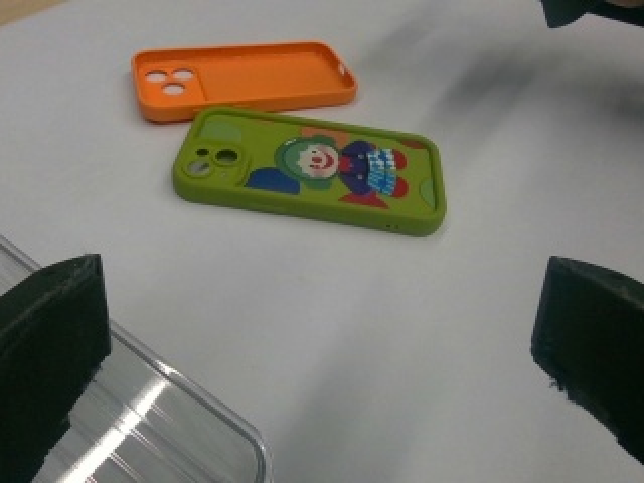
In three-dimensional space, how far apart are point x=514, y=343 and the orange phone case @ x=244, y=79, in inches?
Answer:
My estimate is 9.7 inches.
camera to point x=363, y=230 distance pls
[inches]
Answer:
Somewhere near 9.4 inches.
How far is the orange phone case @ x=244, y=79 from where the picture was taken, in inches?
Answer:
Looks like 12.5 inches.
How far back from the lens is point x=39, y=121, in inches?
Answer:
The depth is 10.2 inches.
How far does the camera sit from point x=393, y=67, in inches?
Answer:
I'd say 14.1 inches.
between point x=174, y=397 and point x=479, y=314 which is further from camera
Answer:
Point x=479, y=314 lies farther out.
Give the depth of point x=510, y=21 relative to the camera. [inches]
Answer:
Estimated at 17.5 inches.
